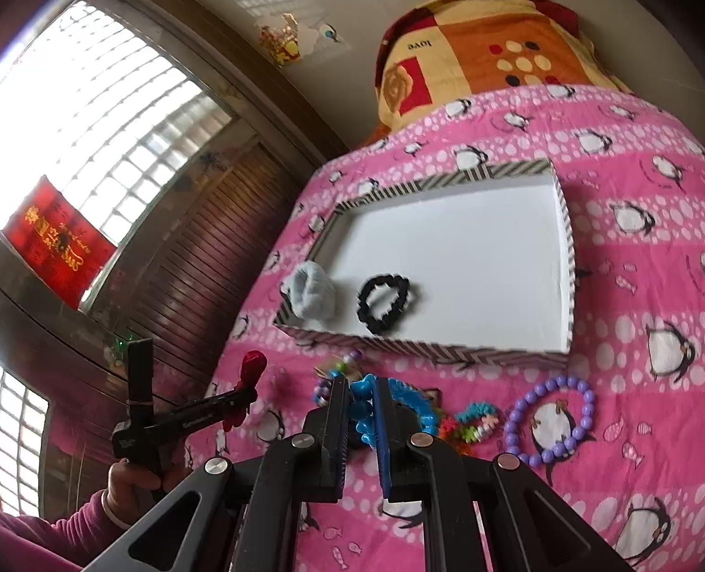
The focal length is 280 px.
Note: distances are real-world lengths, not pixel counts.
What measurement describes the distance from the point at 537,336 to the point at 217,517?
0.230 m

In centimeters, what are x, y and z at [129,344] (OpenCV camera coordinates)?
(-20.7, 4.8, 19.6)

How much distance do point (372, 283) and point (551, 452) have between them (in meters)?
0.242

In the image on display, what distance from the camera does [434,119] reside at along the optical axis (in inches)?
17.14

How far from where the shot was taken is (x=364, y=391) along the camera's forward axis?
0.115m

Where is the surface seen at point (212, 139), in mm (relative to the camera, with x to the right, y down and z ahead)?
(-359, -391, 596)

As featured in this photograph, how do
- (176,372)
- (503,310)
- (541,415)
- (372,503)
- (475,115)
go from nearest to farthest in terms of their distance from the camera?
1. (541,415)
2. (372,503)
3. (503,310)
4. (475,115)
5. (176,372)

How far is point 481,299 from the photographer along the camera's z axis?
237 mm

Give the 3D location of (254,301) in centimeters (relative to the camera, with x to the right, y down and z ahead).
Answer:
(-18.2, 2.6, 49.9)

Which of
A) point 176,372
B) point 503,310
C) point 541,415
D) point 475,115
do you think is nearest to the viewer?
point 541,415

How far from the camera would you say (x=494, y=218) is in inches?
11.08

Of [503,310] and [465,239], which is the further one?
[465,239]

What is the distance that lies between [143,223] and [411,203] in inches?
21.22

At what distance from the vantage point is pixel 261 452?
0.926ft

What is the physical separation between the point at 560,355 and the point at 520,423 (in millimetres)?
58

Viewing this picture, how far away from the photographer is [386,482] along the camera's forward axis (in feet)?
0.195

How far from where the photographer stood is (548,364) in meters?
0.157

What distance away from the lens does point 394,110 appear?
0.535m

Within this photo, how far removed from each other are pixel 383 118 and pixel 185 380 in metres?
0.768

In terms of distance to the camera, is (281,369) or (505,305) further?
(281,369)

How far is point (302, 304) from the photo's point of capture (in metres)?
0.331

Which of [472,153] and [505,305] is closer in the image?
[505,305]

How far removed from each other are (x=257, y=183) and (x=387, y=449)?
2.532 feet
